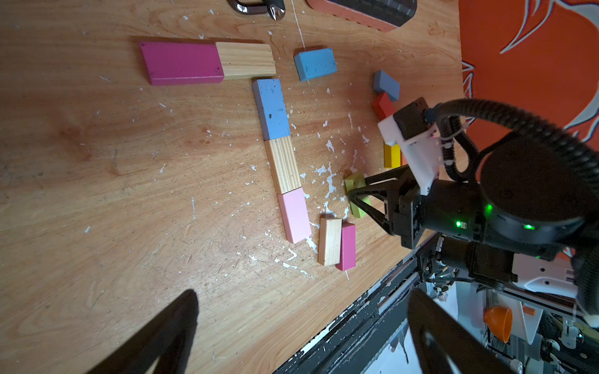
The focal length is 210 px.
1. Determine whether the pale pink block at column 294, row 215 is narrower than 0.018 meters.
No.
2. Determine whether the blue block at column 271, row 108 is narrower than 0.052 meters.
Yes.
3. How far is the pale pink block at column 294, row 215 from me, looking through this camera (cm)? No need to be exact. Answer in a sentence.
The depth of the pale pink block at column 294, row 215 is 25 centimeters.
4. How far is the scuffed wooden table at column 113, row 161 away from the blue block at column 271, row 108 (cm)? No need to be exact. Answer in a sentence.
Between the scuffed wooden table at column 113, row 161 and the blue block at column 271, row 108, the distance is 15 centimeters.
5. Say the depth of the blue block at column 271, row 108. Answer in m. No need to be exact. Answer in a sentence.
Relative to the camera, the blue block at column 271, row 108 sits at a depth of 0.23 meters.
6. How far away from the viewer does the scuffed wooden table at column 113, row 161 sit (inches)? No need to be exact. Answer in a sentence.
The scuffed wooden table at column 113, row 161 appears at a camera distance of 7 inches.
